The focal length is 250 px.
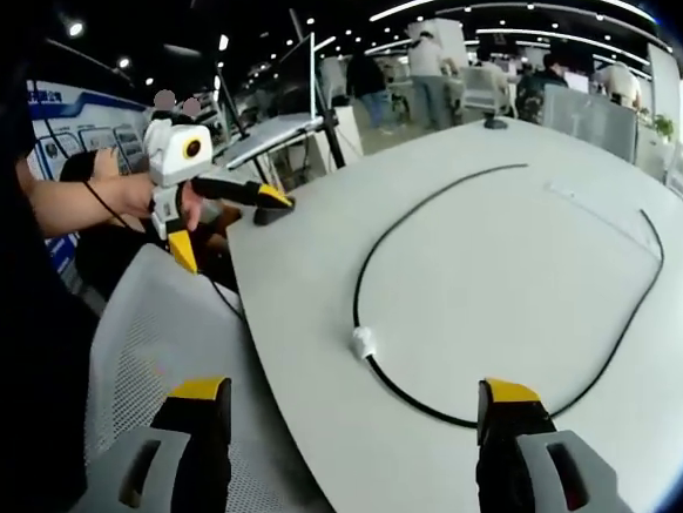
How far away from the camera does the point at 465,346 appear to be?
208 mm

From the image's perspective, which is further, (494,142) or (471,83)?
(471,83)

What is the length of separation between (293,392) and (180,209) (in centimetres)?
21.8

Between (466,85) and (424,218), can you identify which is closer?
(424,218)

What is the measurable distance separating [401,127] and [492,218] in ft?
12.196

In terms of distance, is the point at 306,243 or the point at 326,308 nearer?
the point at 326,308

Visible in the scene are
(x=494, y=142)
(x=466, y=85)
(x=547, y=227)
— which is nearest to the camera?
(x=547, y=227)

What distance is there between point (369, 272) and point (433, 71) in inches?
130.39

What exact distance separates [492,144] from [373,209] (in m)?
0.471

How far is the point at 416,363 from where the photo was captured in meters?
0.212

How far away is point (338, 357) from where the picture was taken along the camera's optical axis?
9.44 inches

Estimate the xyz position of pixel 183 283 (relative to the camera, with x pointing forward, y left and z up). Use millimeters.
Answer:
(285, 213, -35)

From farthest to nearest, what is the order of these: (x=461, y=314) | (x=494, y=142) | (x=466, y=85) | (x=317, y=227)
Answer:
(x=466, y=85) > (x=494, y=142) > (x=317, y=227) > (x=461, y=314)

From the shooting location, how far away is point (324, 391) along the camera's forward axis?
213 mm

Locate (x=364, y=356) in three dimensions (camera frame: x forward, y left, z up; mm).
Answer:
(230, -22, -98)

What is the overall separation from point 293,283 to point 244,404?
0.583ft

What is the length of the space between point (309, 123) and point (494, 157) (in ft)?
1.538

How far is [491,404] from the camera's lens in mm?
71

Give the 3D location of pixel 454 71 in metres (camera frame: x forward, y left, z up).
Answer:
(2.329, -1.465, 2.451)

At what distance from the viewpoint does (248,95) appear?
360.6 centimetres

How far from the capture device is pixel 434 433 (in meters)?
0.156

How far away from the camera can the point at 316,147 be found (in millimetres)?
1888

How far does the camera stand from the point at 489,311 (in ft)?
0.744
